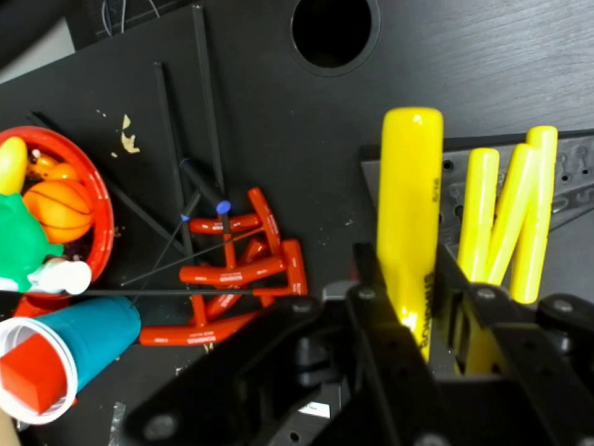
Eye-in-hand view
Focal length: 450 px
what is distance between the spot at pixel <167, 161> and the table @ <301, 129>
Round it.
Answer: 15 centimetres.
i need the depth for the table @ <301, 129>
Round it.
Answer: 43 centimetres.
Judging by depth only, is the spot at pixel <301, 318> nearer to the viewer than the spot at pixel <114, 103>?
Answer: Yes.
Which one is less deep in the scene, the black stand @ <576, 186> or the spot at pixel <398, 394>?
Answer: The spot at pixel <398, 394>.
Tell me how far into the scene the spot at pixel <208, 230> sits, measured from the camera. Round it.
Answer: 45 centimetres.
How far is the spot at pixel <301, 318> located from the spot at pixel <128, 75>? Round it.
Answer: 43 centimetres.
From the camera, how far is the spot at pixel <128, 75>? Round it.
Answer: 47 centimetres.
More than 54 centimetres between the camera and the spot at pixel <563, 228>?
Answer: No.
